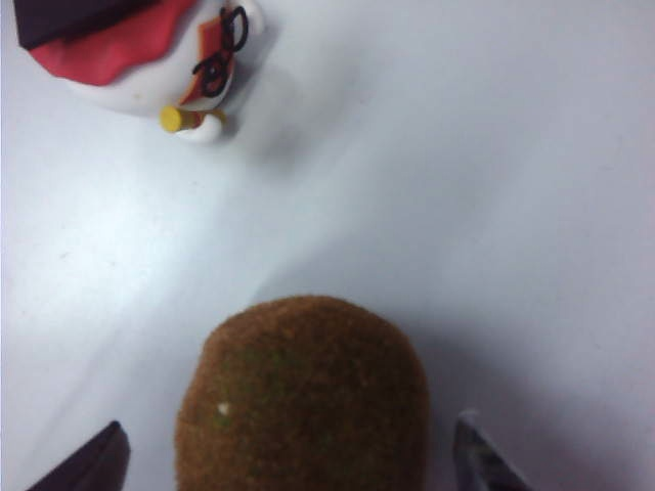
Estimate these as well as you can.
The camera sees the spot at (583, 176) at a depth of 12.8 cm.
Looking through the camera, the spot at (244, 187) is about 15.3 cm away.
In this image, the depth of the spot at (587, 49) is roughly 13.5 cm.
